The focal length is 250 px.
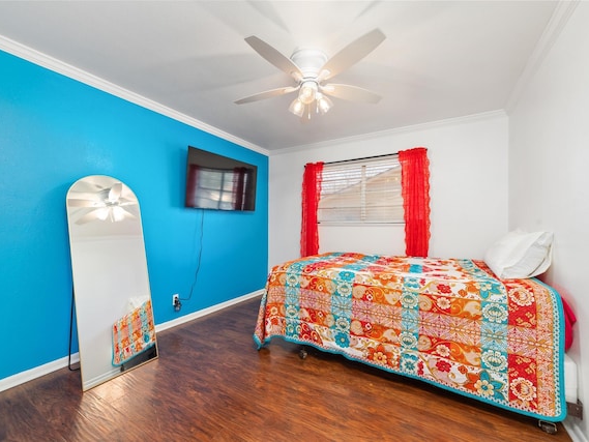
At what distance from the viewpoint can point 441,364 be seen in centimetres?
165

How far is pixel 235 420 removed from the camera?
1464mm

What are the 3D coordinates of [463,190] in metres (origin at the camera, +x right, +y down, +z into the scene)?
(2.06, -0.37, 3.03)

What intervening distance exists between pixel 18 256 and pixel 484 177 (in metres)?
4.47

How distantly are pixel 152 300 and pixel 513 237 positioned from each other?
3.39 m

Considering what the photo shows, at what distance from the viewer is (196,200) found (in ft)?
9.69

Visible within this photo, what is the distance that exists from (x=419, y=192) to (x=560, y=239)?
1689 mm

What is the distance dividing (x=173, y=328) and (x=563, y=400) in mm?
3129

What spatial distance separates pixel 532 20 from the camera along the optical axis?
156cm

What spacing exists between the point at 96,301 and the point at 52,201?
87 cm

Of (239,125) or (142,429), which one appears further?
(239,125)

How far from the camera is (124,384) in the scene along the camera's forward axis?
181cm

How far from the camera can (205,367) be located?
1988 millimetres

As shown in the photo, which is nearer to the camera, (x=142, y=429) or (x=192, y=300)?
(x=142, y=429)

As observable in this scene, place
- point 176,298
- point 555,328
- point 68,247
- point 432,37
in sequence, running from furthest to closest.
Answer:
point 176,298, point 68,247, point 432,37, point 555,328

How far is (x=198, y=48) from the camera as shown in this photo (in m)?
1.82

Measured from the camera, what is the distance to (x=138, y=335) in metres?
2.18

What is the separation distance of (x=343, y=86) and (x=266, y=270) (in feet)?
10.7

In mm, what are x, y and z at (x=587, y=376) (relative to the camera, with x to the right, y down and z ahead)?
(1498, 795, 1273)

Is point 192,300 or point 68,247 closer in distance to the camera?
point 68,247

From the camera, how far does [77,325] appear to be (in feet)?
6.28

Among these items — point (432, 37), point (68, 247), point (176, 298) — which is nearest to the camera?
point (432, 37)

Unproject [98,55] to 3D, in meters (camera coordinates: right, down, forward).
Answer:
(-1.50, -1.27, 1.90)
